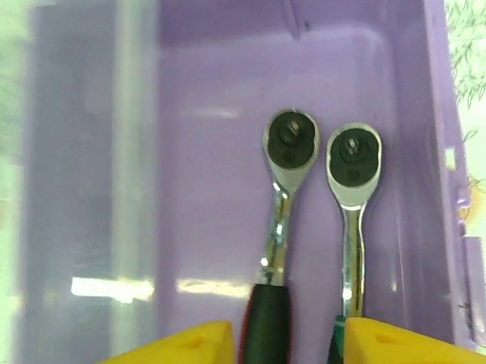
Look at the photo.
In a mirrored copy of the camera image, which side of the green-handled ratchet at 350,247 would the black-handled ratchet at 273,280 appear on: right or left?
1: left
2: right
2
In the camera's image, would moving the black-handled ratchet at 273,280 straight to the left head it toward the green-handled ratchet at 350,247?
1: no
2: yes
1
